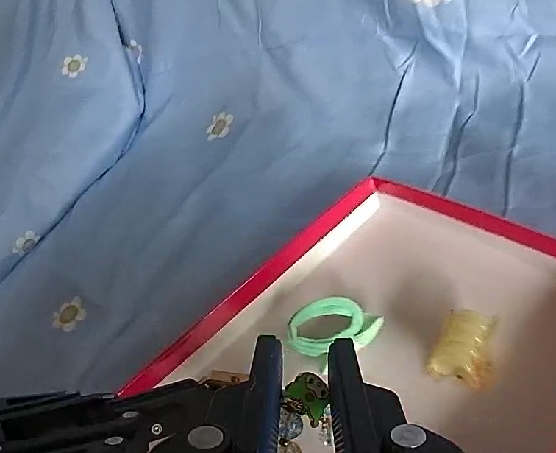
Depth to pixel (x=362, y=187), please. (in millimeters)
roughly 330 mm
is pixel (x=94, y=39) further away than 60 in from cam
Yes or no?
no
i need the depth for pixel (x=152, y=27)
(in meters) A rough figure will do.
roughly 0.69 m
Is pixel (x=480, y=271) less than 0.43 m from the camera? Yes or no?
yes
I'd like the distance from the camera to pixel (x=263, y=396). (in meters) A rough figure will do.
roughly 0.09 m
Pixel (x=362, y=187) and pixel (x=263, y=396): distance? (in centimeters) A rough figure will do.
roughly 25 cm
